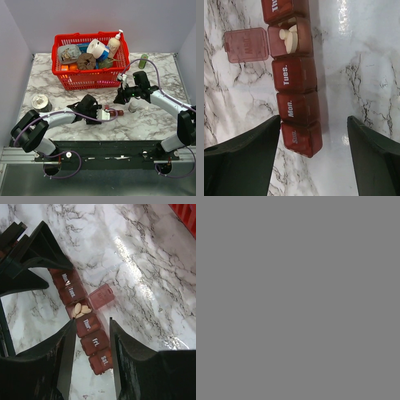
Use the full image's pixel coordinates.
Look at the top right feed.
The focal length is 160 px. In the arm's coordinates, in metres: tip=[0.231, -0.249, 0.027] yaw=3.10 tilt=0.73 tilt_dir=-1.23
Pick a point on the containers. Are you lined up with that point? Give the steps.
Containers: pixel (296, 87)
Spot straight below the gripper: (313, 120)
Gap right in the image ≈ -0.009 m
Gap up in the image ≈ 0.032 m
Image right, in the arm's axes = (cos(yaw), sin(yaw)) = (cos(3.10), sin(3.10)) = (-0.999, 0.042)
Image up, in the arm's axes = (-sin(yaw), cos(yaw)) = (-0.042, -0.999)
Move = gap right × image right + gap up × image up = -0.009 × (-0.999, 0.042) + 0.032 × (-0.042, -0.999) = (0.008, -0.032) m
Goal = tip + move = (0.231, -0.249) + (0.008, -0.032) = (0.239, -0.281) m
Distance to move = √(0.008² + (-0.032)²) = 0.033 m
Lined up (within 0.02 m)? 0.033 ≥ 0.02, so no
